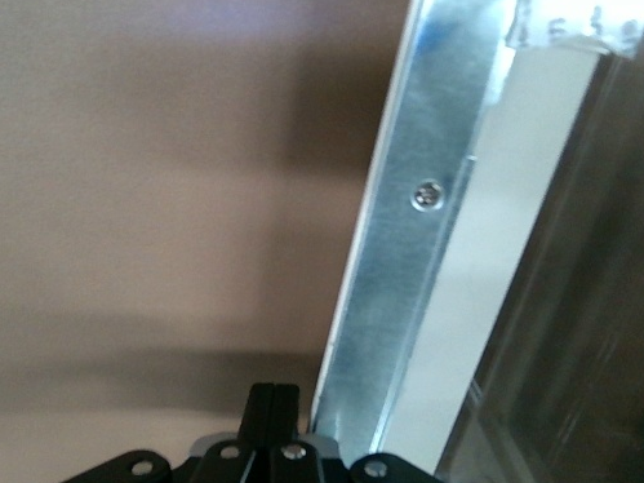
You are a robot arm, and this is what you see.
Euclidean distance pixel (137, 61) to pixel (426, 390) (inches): 4.7
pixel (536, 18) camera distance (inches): 3.5
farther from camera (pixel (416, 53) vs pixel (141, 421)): pixel (141, 421)
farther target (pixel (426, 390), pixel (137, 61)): pixel (426, 390)
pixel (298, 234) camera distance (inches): 5.7
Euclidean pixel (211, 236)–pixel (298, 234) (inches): 1.0
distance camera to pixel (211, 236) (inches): 5.6
